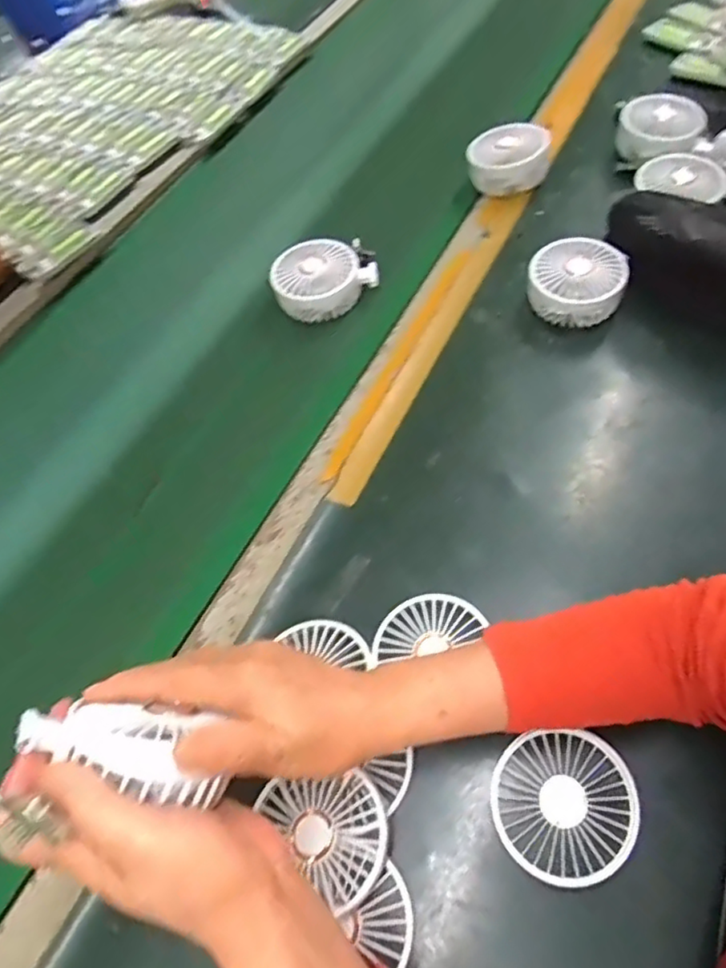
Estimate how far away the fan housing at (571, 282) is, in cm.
59.1
